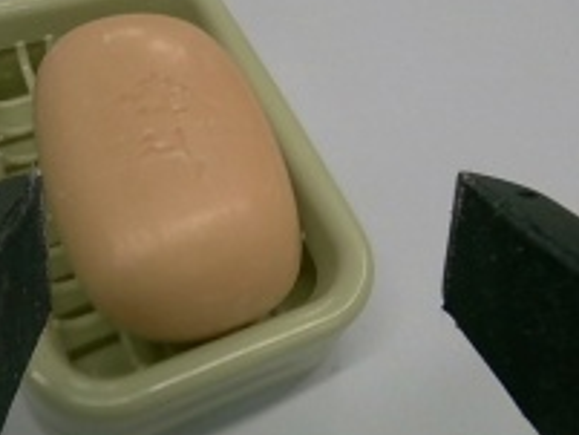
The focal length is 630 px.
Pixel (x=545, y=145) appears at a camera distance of 228 millimetres.
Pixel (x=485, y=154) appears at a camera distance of 220 millimetres.
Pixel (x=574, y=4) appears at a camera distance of 270 millimetres.
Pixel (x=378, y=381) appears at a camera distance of 173 millimetres.
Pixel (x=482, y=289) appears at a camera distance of 95 millimetres.
